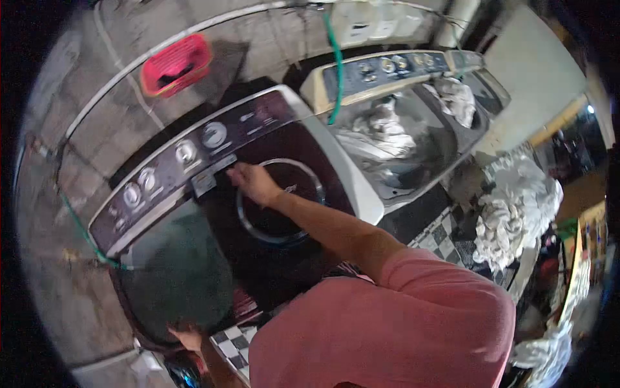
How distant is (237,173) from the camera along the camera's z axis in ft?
1.294

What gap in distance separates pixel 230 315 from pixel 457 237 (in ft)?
6.000

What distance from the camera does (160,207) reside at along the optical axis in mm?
457

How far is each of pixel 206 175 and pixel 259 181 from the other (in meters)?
0.172

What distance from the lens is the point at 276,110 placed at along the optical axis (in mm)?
519

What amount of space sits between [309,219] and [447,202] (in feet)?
5.400

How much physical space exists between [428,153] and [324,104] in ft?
1.698

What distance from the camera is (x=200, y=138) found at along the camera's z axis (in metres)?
0.448

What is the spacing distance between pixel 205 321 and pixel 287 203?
0.442m

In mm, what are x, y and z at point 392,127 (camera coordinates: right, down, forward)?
(282, -256, 691)

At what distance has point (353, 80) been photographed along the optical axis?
589 millimetres

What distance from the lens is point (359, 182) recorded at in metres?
0.512

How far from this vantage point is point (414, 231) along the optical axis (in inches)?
59.58

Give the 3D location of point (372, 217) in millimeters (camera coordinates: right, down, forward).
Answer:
(137, 58, 491)

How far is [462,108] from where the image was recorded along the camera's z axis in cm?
66.4

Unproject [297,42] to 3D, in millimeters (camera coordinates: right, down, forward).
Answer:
(-91, -657, 667)

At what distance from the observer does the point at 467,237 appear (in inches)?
56.13

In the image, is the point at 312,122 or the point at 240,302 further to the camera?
the point at 312,122

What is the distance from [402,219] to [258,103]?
4.628ft
